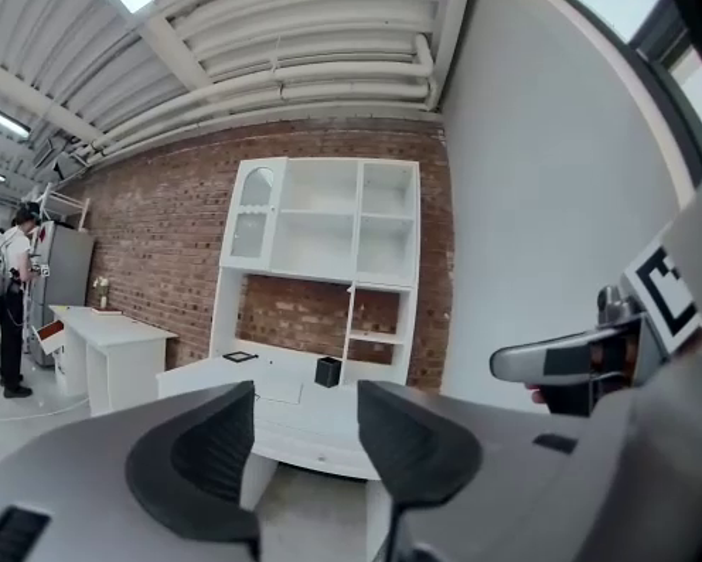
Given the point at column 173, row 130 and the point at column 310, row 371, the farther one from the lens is the point at column 173, row 130.
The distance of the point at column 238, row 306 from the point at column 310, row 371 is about 25.8 in.
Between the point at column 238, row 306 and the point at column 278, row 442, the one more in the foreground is the point at column 278, row 442.
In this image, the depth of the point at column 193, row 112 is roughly 46.3 in.
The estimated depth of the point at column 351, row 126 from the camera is 56.2 in.
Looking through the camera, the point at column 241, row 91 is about 44.9 in away.
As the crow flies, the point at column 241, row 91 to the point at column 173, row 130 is 32.6 in.
